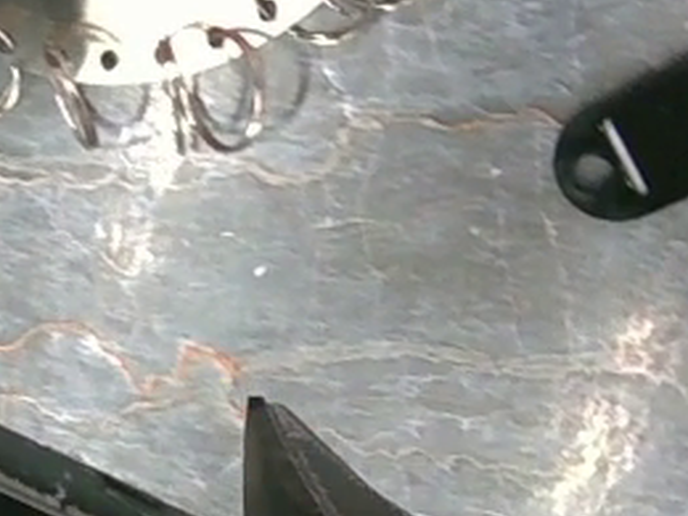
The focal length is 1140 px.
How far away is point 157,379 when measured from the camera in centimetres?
24.8

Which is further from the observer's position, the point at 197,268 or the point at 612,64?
the point at 197,268

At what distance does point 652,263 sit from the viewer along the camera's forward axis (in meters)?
0.218

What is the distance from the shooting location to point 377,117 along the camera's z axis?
219 millimetres

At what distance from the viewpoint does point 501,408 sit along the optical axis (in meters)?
0.233

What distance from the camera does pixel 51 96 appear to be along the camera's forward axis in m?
0.231

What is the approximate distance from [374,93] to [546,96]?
3.0 centimetres

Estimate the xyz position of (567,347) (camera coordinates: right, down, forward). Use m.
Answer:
(0.041, 0.017, 0.226)

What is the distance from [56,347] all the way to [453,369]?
0.088 metres

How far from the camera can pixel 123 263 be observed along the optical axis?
0.788 ft

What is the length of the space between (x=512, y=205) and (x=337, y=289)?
0.038 metres

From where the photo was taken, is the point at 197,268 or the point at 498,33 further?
the point at 197,268

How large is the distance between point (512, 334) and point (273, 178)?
55 mm

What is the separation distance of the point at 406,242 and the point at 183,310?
5.0cm

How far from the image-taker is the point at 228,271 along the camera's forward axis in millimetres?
236

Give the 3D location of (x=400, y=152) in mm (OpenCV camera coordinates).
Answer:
(10, -20, 221)

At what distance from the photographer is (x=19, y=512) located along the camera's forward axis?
274 millimetres

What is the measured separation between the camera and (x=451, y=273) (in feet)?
0.742

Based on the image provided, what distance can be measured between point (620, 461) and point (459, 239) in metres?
0.054

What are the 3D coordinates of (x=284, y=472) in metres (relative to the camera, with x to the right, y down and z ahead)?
(-0.006, 0.022, 0.118)
